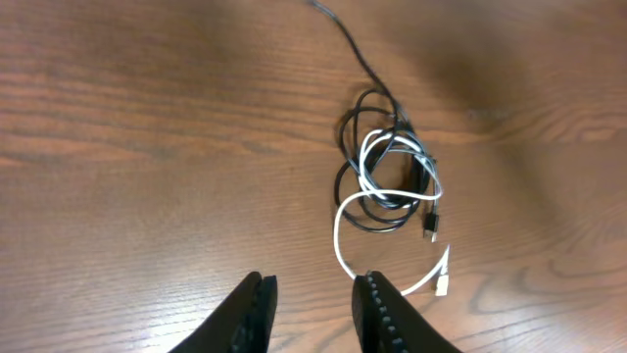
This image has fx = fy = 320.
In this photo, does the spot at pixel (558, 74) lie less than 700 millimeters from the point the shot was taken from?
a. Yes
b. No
a.
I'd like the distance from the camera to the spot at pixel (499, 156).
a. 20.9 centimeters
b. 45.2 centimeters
b.
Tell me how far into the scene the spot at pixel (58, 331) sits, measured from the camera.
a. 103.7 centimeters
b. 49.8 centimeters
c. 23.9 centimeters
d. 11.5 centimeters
c.
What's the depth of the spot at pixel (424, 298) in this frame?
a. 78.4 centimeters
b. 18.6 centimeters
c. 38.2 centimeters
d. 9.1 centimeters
c.
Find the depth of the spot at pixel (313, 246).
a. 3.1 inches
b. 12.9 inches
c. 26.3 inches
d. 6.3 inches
b.
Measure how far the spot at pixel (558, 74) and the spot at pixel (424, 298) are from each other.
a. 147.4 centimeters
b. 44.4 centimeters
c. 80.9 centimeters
b.
